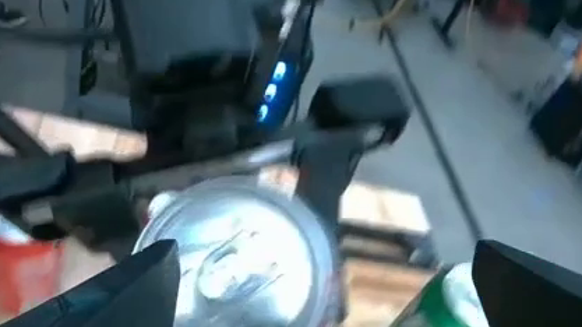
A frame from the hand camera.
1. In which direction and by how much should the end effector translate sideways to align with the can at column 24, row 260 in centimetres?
Compared with the fingertips, the can at column 24, row 260 sits off to the side by 25.3cm to the left.
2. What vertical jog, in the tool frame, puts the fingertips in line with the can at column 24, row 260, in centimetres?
The up/down move of the end effector in its own frame that lines it up with the can at column 24, row 260 is 14.8cm down.
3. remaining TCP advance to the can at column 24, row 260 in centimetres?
For the fingertips to be even with the can at column 24, row 260, the arm must advance 25.6cm.
